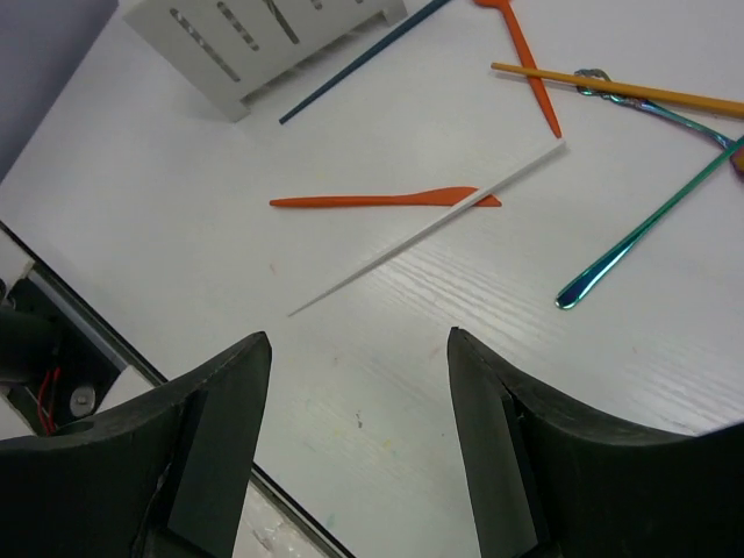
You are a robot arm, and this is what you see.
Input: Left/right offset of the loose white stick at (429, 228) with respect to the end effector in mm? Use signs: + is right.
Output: 45
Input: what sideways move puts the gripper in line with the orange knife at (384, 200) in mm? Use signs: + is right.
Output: 14
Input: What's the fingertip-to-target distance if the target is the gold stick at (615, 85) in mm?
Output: 267
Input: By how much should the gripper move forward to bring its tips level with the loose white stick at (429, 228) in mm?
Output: 158
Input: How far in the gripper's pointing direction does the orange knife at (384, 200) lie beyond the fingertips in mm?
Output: 189
